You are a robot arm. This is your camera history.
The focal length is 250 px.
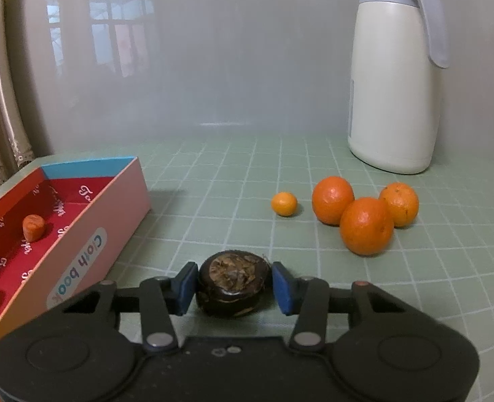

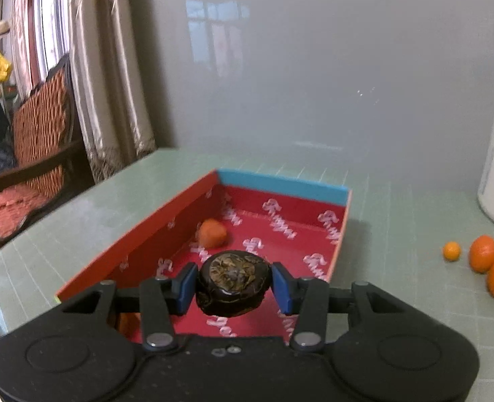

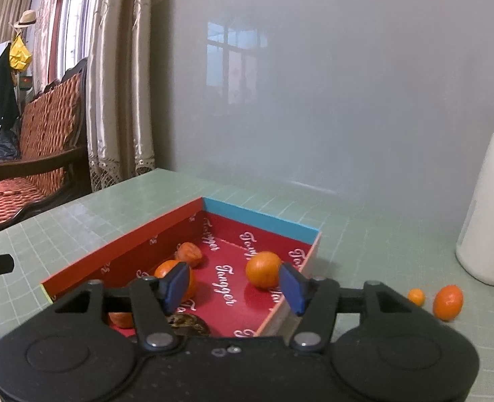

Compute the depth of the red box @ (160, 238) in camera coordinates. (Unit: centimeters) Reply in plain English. 27.6 centimetres or so.
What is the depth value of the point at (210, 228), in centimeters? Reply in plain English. Estimated at 34.1 centimetres.
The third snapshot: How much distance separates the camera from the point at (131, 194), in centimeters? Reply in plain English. 47.6 centimetres from the camera.
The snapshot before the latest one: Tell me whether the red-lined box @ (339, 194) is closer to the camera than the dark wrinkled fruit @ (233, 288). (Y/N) N.
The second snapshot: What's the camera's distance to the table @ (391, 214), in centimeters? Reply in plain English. Looks like 28.7 centimetres.
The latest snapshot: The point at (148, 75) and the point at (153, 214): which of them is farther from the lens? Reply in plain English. The point at (148, 75), it's more distant.
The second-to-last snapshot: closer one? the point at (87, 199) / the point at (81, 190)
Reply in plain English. The point at (87, 199) sits closer.
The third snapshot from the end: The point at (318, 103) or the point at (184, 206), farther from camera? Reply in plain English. The point at (318, 103) is further away.
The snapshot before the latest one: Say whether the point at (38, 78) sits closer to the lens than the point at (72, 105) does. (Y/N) N.
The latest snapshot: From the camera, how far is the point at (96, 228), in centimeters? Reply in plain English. About 34.4 centimetres from the camera.
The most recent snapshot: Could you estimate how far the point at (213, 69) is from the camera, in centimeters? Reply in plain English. 52.8 centimetres.
